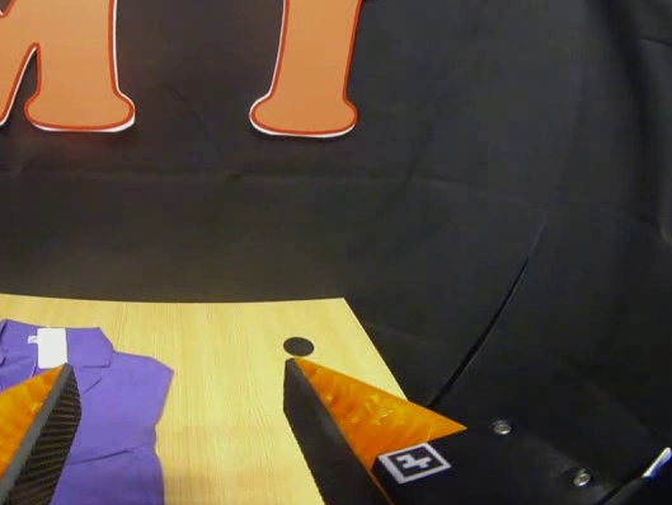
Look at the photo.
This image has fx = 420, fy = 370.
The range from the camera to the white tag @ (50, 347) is 50.4 centimetres.
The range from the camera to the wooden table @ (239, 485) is 41.1 centimetres.
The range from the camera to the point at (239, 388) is 57.1 centimetres.
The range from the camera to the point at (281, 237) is 68.7 centimetres.
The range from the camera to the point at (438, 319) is 91.7 centimetres.
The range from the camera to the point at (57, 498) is 29.4 centimetres.
